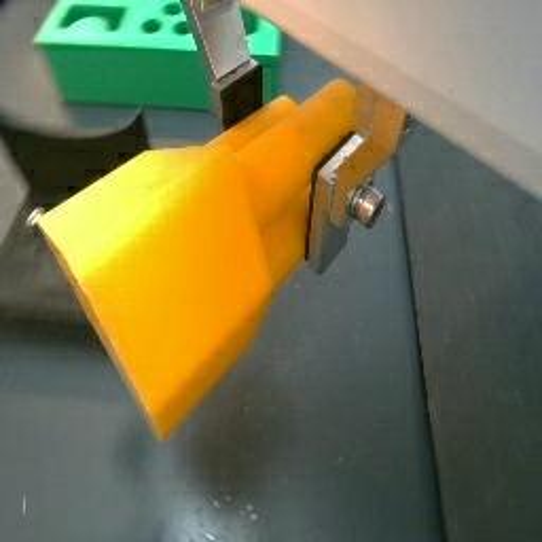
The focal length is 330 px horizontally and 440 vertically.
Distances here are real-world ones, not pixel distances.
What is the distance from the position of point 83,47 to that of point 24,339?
0.689ft

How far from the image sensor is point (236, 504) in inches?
7.61

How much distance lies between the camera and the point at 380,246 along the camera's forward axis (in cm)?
27.6

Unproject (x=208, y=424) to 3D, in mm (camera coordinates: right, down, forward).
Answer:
(-36, 74, 212)

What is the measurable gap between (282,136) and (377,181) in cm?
22.2

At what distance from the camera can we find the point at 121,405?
8.50 inches

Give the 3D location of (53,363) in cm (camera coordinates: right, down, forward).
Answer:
(-14.6, 4.8, 22.7)

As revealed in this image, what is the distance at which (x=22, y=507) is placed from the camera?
0.190 m

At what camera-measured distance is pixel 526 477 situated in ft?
0.538

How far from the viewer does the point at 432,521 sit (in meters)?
0.191

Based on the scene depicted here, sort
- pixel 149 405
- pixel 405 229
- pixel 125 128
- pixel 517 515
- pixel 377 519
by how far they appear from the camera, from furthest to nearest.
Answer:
pixel 405 229 → pixel 125 128 → pixel 377 519 → pixel 517 515 → pixel 149 405

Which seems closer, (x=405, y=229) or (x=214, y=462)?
(x=214, y=462)

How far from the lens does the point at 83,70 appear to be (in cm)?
32.5

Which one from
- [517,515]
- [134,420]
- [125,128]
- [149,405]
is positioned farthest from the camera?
[125,128]

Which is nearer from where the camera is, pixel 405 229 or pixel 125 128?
pixel 125 128

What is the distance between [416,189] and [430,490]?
0.175 meters

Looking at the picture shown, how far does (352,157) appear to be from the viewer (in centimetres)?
11.1

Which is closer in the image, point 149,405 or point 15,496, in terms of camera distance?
point 149,405

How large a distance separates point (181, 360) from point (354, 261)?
20.6 centimetres

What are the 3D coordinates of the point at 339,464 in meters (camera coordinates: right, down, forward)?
(0.047, 0.090, 0.204)

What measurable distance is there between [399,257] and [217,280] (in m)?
0.217

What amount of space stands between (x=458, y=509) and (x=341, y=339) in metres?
0.099

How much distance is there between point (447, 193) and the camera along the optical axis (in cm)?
25.5
